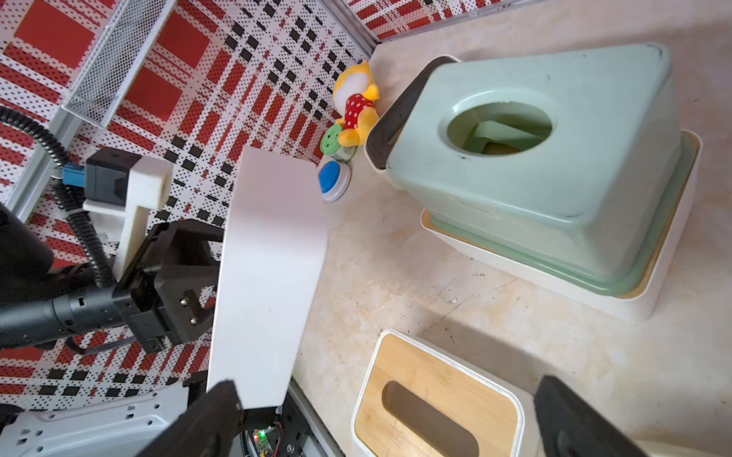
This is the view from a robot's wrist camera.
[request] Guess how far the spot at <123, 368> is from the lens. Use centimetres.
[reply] About 67.8 centimetres
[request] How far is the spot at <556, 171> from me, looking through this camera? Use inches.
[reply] About 6.6 inches
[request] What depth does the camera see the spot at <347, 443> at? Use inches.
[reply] About 16.9 inches
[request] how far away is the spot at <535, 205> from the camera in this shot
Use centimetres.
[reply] About 17.0 centimetres
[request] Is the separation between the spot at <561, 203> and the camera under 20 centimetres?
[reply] Yep
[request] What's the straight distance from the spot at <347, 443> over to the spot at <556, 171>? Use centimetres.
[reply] About 42.4 centimetres
